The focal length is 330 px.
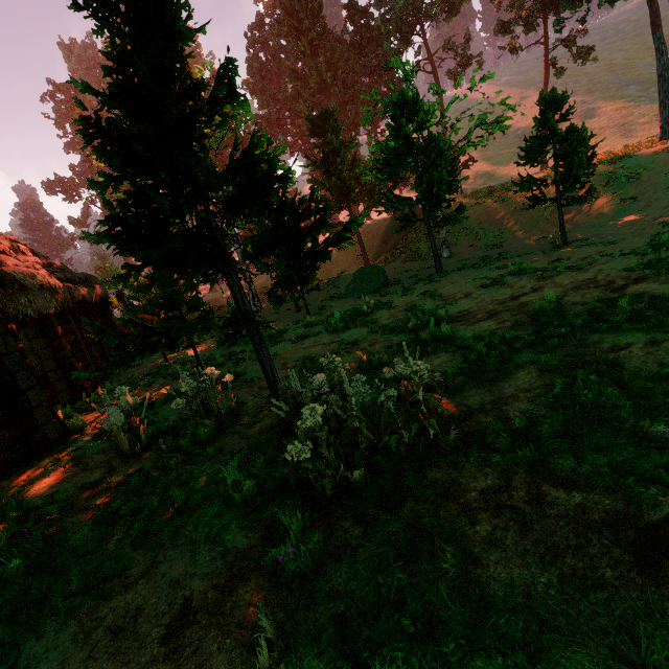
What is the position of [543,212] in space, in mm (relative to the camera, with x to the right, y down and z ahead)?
(13570, -7924, 21766)

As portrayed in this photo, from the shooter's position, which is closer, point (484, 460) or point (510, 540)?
point (510, 540)

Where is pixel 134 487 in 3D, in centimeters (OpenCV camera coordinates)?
(-288, 220, 481)

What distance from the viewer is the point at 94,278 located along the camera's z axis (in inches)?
599

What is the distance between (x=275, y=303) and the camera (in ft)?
14.8

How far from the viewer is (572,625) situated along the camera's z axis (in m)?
1.87

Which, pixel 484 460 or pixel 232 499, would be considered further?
pixel 232 499

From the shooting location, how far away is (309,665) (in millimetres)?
2014

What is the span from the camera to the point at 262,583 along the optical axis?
2707 mm

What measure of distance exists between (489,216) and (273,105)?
36.0m

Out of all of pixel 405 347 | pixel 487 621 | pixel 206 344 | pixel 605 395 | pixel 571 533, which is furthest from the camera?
pixel 206 344

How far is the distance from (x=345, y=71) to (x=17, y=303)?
45.5m

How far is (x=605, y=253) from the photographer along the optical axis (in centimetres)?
1060

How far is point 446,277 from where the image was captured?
616 inches

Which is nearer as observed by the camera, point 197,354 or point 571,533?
point 571,533

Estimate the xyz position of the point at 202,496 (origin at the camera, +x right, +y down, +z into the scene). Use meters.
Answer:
(-1.70, 2.07, 4.29)

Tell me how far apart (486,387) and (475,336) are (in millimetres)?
2491

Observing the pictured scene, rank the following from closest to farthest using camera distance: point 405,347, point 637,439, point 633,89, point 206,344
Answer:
1. point 637,439
2. point 405,347
3. point 206,344
4. point 633,89

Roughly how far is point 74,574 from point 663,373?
671 centimetres

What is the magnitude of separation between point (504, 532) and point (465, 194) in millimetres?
36209

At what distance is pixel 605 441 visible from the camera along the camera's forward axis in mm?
3059

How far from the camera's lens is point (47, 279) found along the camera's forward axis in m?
10.9

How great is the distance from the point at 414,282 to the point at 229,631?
50.8 ft
